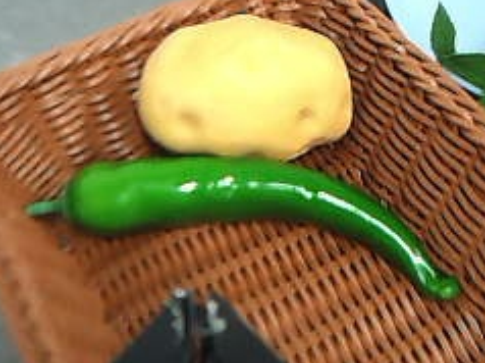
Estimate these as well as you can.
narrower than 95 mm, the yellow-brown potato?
yep
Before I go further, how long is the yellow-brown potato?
My estimate is 87 mm.
